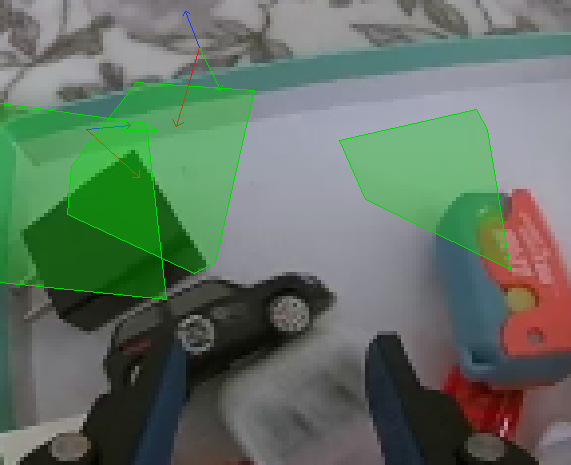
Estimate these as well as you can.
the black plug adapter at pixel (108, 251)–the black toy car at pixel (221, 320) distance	1.8 inches.
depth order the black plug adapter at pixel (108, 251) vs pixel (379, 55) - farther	Pixel (379, 55).
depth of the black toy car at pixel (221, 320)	5.8 inches.
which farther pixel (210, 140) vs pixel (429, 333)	Pixel (210, 140).
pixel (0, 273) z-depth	6.7 inches.
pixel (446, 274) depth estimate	6.5 inches.
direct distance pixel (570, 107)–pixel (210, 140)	6.5 inches.
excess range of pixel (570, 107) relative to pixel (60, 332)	1.4 inches.
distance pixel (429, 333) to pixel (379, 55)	4.2 inches.
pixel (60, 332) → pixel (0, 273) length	1.2 inches.
